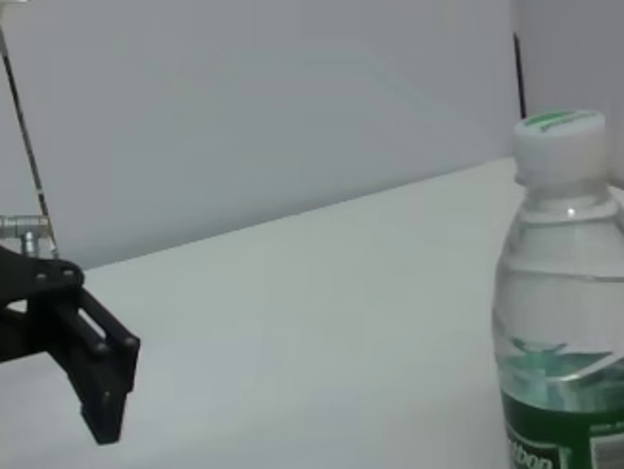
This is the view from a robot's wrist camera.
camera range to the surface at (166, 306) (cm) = 79
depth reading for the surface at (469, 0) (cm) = 95
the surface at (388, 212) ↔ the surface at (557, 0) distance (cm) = 20
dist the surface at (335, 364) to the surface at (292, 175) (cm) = 30
